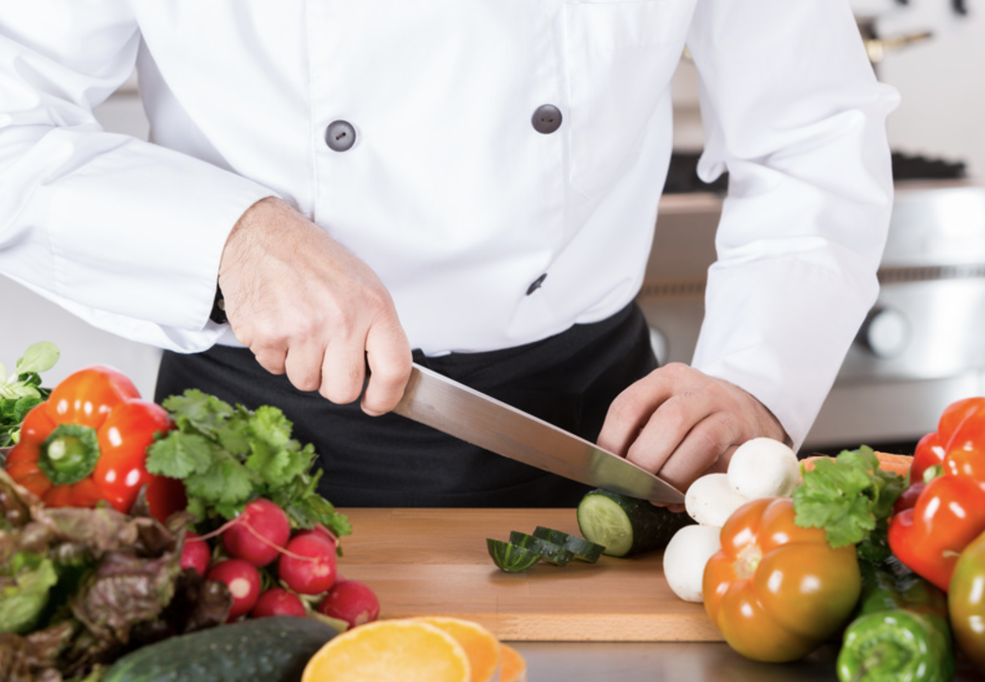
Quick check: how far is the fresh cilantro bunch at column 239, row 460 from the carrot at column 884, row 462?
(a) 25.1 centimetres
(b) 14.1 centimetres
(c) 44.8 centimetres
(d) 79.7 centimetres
(c)
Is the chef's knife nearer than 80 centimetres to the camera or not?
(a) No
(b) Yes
(a)
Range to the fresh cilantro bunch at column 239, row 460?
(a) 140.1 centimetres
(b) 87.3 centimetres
(b)
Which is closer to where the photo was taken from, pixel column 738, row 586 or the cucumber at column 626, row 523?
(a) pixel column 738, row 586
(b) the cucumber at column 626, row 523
(a)
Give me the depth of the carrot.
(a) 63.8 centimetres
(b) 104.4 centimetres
(b)
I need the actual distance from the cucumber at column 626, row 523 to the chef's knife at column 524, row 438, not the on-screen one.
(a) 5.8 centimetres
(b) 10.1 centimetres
(b)
